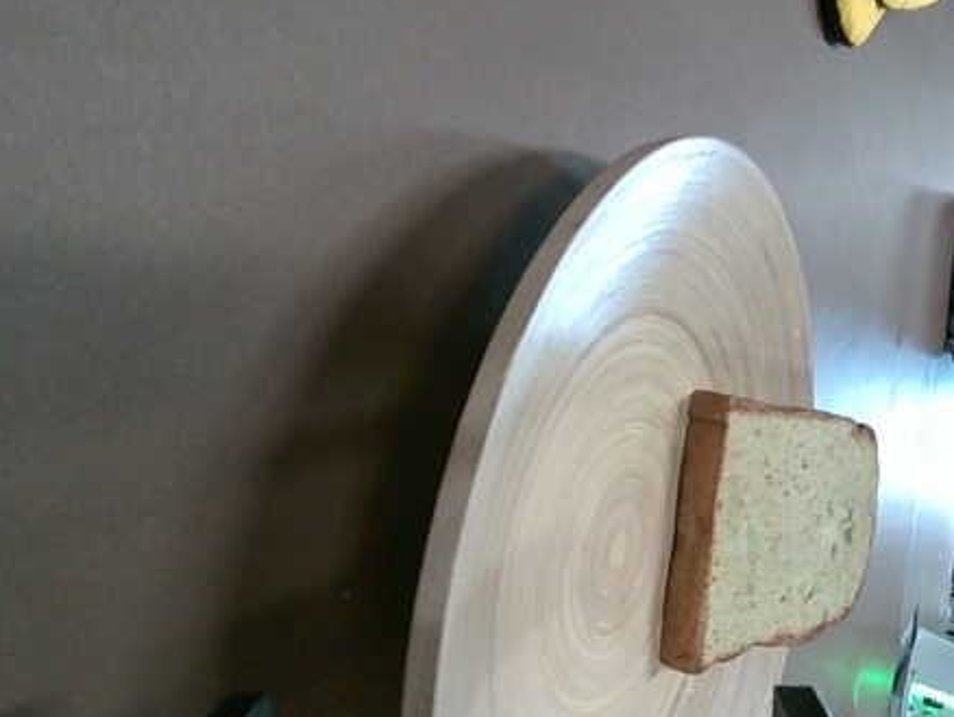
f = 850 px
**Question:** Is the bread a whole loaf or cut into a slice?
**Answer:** Cut into a slice

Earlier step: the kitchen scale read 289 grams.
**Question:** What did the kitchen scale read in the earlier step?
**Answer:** 289 grams

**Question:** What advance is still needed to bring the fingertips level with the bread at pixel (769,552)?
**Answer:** 21.4 centimeters more.

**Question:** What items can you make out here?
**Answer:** Bread, a round wooden plate, a table surface, and part of a yellow and black object

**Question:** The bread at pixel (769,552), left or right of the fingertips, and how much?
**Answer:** Best guess: 9.5 centimeters to the right.

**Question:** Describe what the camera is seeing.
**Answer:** A slice of bread with a brown crust sits on a round, pale wooden plate on a grey-brown surface, with part of a yellow and black object at the top right.

